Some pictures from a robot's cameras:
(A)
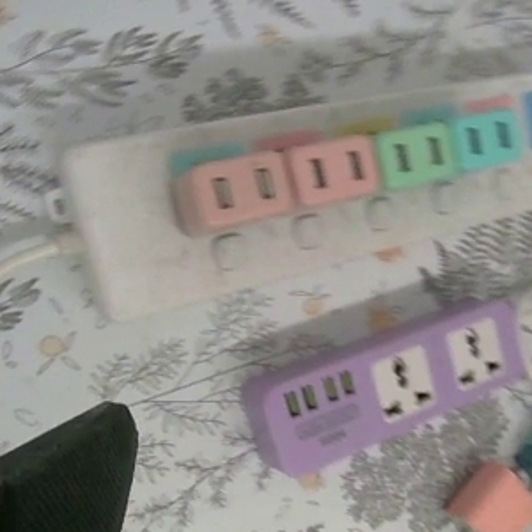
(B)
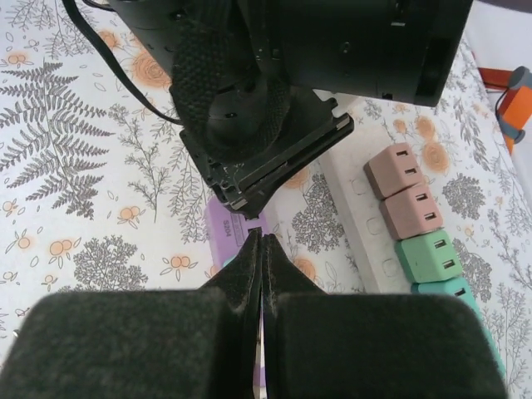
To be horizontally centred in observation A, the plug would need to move left.
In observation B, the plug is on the right.
